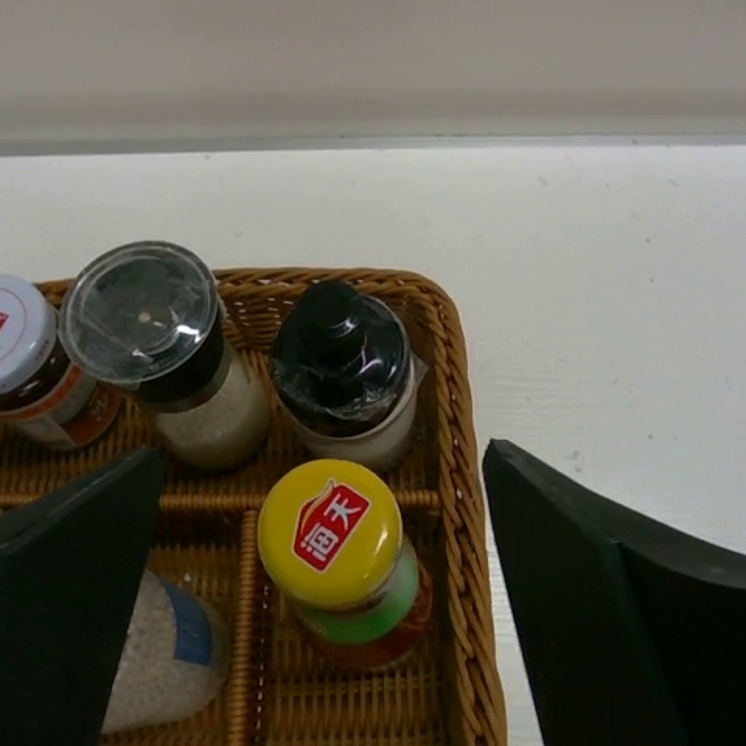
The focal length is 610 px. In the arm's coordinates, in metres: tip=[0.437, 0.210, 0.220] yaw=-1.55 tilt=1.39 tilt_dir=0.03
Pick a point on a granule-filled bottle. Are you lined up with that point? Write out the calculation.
Granule-filled bottle: pixel (160, 647)
Spot straight below the gripper: (321, 457)
Gap right in the picture ≈ -0.067 m
Gap up in the picture ≈ -0.033 m
Picture right, in the arm's axes = (cos(yaw), sin(yaw)) = (cos(-1.55), sin(-1.55)) = (0.021, -1.000)
Picture up, in the arm's axes = (-sin(yaw), cos(yaw)) = (1.000, 0.021)
Move = gap right × picture right + gap up × picture up = -0.067 × (0.021, -1.000) + (-0.033) × (1.000, 0.021) = (-0.034, 0.066) m
New position = tip + move = (0.437, 0.210) + (-0.034, 0.066) = (0.403, 0.276) m
Length of the move = √((-0.034)² + 0.066²) = 0.074 m
Lined up (within 0.02 m)? 0.074 ≥ 0.02, so no
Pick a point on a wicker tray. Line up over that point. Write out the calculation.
Wicker tray: pixel (457, 451)
Spot straight below the gripper: (321, 457)
Gap right in the picture ≈ 0.048 m
Gap up in the picture ≈ 0.054 m
Picture right, in the arm's axes = (cos(yaw), sin(yaw)) = (cos(-1.55), sin(-1.55)) = (0.021, -1.000)
Picture up, in the arm's axes = (-sin(yaw), cos(yaw)) = (1.000, 0.021)
Move = gap right × picture right + gap up × picture up = 0.048 × (0.021, -1.000) + 0.054 × (1.000, 0.021) = (0.055, -0.047) m
New position = tip + move = (0.437, 0.210) + (0.055, -0.047) = (0.492, 0.163) m
Length of the move = √(0.055² + (-0.047)²) = 0.072 m
Already lined up (within 0.02 m)? 0.072 ≥ 0.02, so no
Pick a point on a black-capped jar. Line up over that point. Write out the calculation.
Black-capped jar: pixel (341, 359)
Spot straight below the gripper: (321, 457)
Gap right in the picture ≈ 0.000 m
Gap up in the picture ≈ 0.064 m
Picture right, in the arm's axes = (cos(yaw), sin(yaw)) = (cos(-1.55), sin(-1.55)) = (0.021, -1.000)
Picture up, in the arm's axes = (-sin(yaw), cos(yaw)) = (1.000, 0.021)
Move = gap right × picture right + gap up × picture up = 0.000 × (0.021, -1.000) + 0.064 × (1.000, 0.021) = (0.064, 0.001) m
New position = tip + move = (0.437, 0.210) + (0.064, 0.001) = (0.501, 0.211) m
Length of the move = √(0.064² + 0.001²) = 0.064 m
Already lined up (within 0.02 m)? 0.064 ≥ 0.02, so no
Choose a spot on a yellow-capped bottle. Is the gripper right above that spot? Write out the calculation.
Yellow-capped bottle: pixel (330, 536)
Spot straight below the gripper: (321, 457)
Gap right in the picture ≈ 0.003 m
Gap up in the picture ≈ -0.020 m
Picture right, in the arm's axes = (cos(yaw), sin(yaw)) = (cos(-1.55), sin(-1.55)) = (0.021, -1.000)
Picture up, in the arm's axes = (-sin(yaw), cos(yaw)) = (1.000, 0.021)
Move = gap right × picture right + gap up × picture up = 0.003 × (0.021, -1.000) + (-0.020) × (1.000, 0.021) = (-0.020, -0.003) m
New position = tip + move = (0.437, 0.210) + (-0.020, -0.003) = (0.417, 0.207) m
Length of the move = √((-0.020)² + (-0.003)²) = 0.02022 m
Lined up (within 0.02 m)? 0.02022 ≥ 0.02, so no
